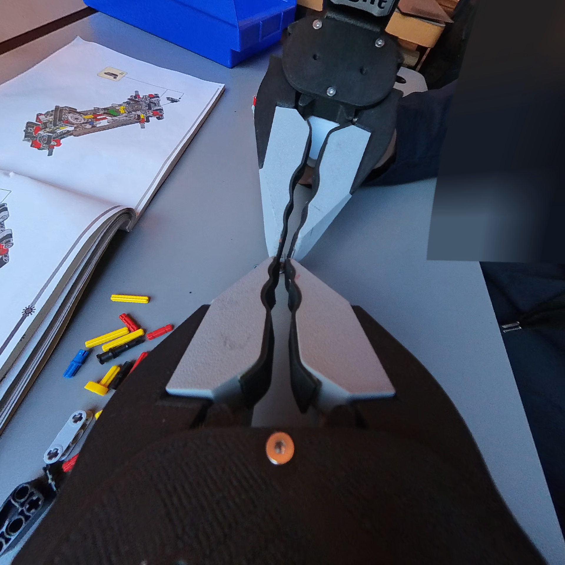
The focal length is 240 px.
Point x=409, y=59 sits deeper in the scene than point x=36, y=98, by 30.4cm.
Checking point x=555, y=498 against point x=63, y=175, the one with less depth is point x=63, y=175.
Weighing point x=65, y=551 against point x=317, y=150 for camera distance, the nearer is point x=65, y=551.
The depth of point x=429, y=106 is 26.0cm.
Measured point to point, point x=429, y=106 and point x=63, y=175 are 36.8cm apart.
